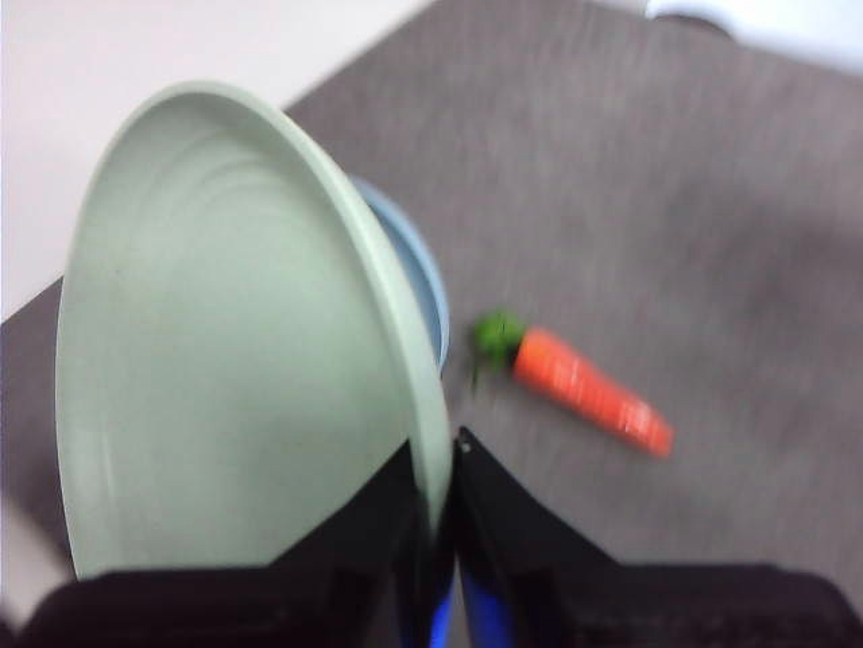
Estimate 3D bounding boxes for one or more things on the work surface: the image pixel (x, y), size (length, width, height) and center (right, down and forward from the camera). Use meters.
1. orange toy carrot: [540, 359]; [0.177, 0.044, 0.033]; [0.114, 0.046, 0.500] m

